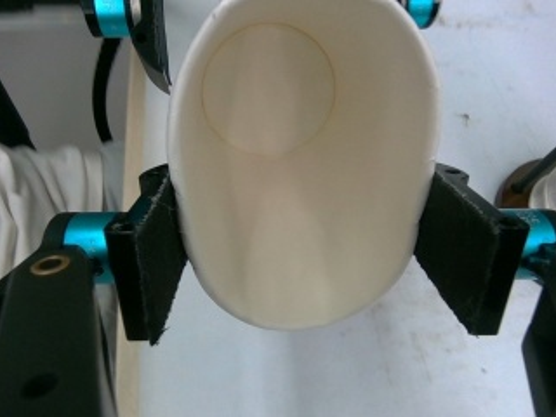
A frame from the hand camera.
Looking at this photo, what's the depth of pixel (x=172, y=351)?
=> approximately 8.6 in
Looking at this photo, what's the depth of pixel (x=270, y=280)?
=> approximately 4.2 in
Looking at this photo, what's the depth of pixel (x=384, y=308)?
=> approximately 9.3 in
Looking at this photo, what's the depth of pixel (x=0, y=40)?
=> approximately 47.9 in
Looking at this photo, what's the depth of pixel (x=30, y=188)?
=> approximately 11.8 in
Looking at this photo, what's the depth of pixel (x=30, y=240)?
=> approximately 10.5 in
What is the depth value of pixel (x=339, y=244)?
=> approximately 4.6 in
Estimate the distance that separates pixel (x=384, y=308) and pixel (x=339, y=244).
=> approximately 5.4 in
